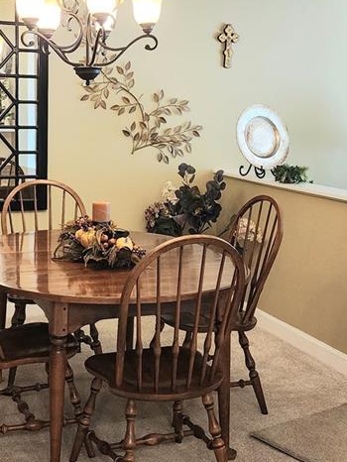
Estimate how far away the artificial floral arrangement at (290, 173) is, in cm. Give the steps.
Opposite edges: (271, 173), (308, 175)
Real size ~ 22.0 cm
Apparent size = sqrt((308 - 271)**2 + (175 - 173)**2) = 37 px
Focal length ~ 790 px
Distance = focal length * real size / apparent size = 790 * 22.0 / 37 = 469.7 cm
